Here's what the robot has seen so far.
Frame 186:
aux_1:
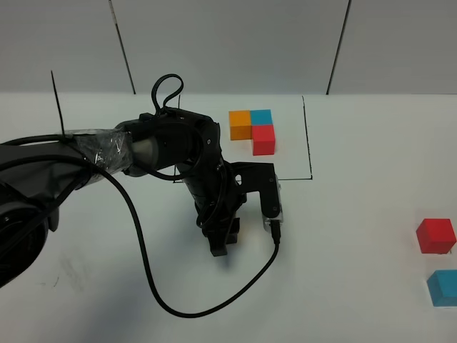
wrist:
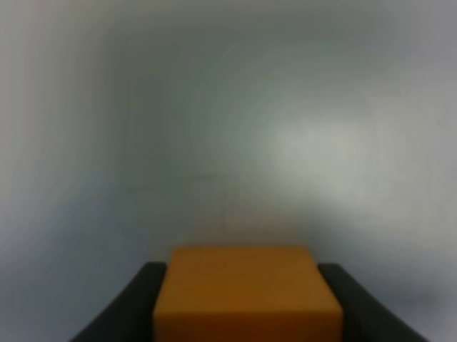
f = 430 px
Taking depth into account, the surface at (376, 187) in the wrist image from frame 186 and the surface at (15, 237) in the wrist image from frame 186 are 116 millimeters apart.
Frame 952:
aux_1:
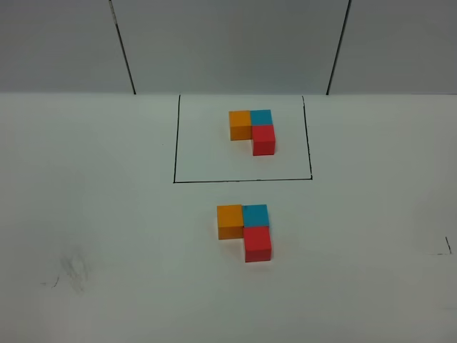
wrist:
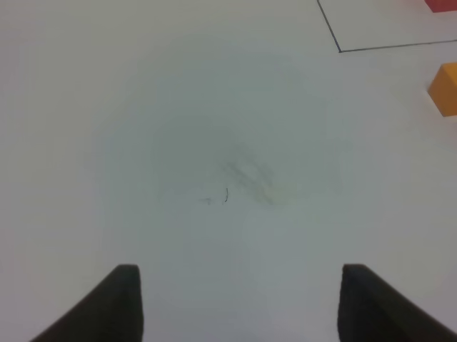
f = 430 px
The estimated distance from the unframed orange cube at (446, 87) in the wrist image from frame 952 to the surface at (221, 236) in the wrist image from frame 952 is 254 millimeters.
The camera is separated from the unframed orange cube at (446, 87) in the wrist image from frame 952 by 411 millimeters.
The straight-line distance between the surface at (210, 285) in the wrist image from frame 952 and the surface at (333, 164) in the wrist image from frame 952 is 158 millimeters.
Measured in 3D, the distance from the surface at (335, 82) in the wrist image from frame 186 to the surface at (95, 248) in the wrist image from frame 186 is 92 millimeters.
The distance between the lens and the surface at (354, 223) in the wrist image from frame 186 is 138 millimeters.
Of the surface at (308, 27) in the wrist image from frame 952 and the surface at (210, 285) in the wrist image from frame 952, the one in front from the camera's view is the surface at (210, 285) in the wrist image from frame 952.
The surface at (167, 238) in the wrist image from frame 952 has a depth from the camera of 361 millimeters.
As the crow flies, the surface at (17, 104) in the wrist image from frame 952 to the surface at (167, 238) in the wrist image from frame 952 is 226 millimeters.
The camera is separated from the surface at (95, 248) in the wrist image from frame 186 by 142 millimeters.
